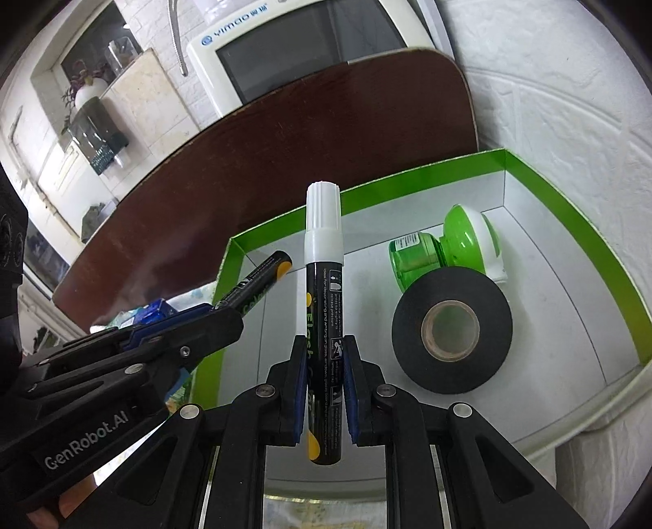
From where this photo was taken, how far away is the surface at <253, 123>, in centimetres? Approximately 16.3 cm
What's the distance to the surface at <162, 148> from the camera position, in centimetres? Approximately 60.8 cm
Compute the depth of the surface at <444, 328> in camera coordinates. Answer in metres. Approximately 0.135 m
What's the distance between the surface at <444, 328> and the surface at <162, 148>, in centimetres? Approximately 88.3 cm
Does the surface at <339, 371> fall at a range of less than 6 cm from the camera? No
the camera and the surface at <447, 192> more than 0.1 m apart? Yes
